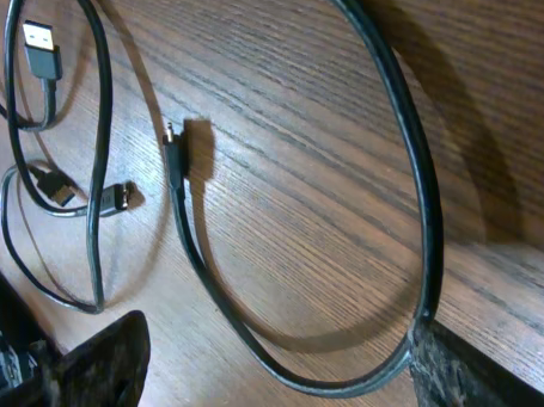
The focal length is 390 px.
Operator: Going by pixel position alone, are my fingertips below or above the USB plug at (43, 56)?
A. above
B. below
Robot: B. below
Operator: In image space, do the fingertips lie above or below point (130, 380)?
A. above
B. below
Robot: A. above
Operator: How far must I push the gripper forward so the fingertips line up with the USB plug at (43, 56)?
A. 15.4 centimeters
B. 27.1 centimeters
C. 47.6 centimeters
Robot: A. 15.4 centimeters
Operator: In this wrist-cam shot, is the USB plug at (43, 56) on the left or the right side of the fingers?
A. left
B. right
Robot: A. left
